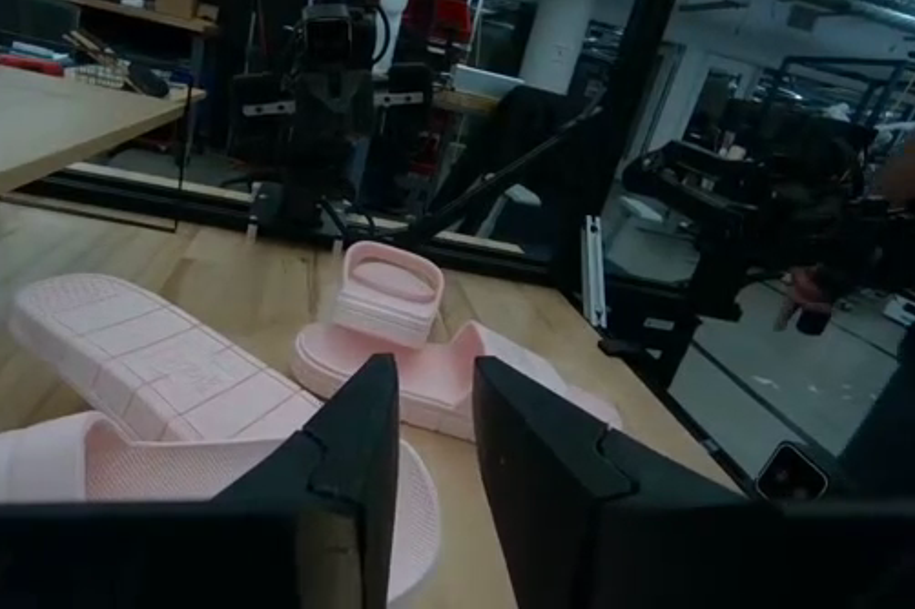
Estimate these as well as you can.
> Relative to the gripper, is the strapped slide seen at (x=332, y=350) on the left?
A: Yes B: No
A
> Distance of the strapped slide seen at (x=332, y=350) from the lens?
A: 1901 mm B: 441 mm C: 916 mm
B
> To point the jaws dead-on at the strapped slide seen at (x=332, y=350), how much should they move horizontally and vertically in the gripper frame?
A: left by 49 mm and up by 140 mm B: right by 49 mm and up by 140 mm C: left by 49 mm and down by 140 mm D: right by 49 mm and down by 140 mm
C
